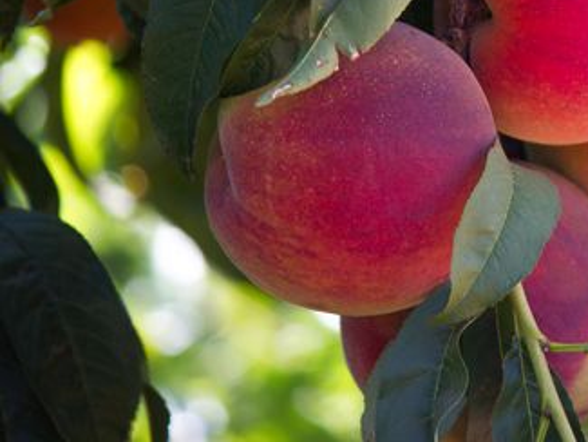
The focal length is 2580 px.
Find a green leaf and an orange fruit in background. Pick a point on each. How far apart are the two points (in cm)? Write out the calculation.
Green leaf: pixel (201, 9), depth ≈ 64.6 cm
Orange fruit in background: pixel (84, 19), depth ≈ 89.2 cm
Offset across the image ≈ 6.7 cm
Depth offset = 89.2 - 64.6 = 24.6 cm
Distance = sqrt(offset across the image^2 + depth offset^2) = sqrt(6.7^2 + 24.6^2) = 25.5 cm
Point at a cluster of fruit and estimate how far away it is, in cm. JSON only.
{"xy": [549, 82], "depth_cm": 66.0}
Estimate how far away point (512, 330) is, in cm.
65.6
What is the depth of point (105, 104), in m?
0.951
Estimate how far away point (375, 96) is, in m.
0.619
